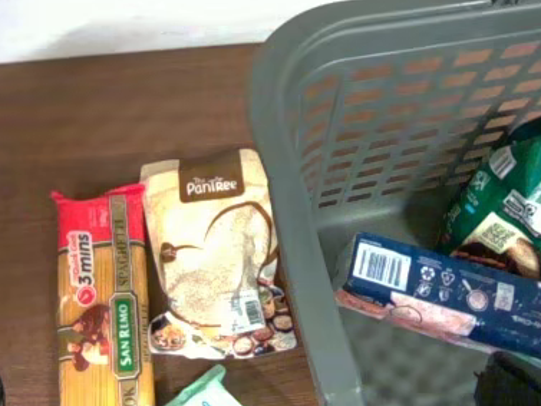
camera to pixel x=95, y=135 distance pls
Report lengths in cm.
54.3 cm
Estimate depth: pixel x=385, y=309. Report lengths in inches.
15.6 in
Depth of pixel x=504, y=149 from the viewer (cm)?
39.4 cm
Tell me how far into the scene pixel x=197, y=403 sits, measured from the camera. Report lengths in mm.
402 mm
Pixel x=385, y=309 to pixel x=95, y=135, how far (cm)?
37.8 cm
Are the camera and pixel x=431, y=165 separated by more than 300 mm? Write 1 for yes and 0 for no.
1
